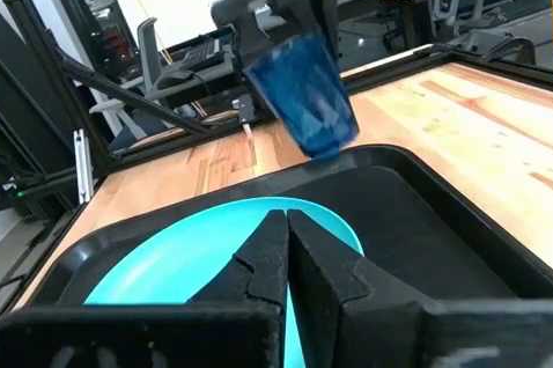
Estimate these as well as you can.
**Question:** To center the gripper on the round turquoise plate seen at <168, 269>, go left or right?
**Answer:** Left for the round turquoise plate seen at <168, 269>.

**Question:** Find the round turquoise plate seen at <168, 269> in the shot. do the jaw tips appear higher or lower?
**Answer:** In the shot, the jaw tips appear higher than the round turquoise plate seen at <168, 269>.

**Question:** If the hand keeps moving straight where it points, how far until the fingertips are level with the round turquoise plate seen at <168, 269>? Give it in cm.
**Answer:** 23 cm.

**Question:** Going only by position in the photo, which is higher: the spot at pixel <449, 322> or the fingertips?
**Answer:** In the photo, the fingertips appear higher than the spot at pixel <449, 322>.

